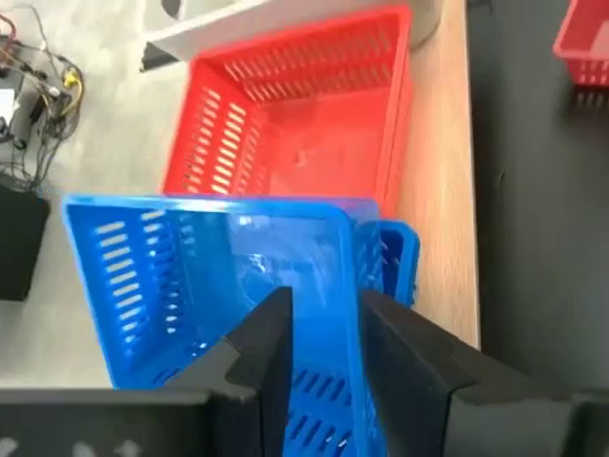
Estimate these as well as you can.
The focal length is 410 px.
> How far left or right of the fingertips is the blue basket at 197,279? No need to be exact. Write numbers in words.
Left: seven centimetres
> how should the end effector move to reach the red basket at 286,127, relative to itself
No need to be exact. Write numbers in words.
Left: one centimetre, then up: two centimetres, then forward: twenty-two centimetres
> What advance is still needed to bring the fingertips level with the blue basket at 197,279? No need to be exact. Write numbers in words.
Twelve centimetres
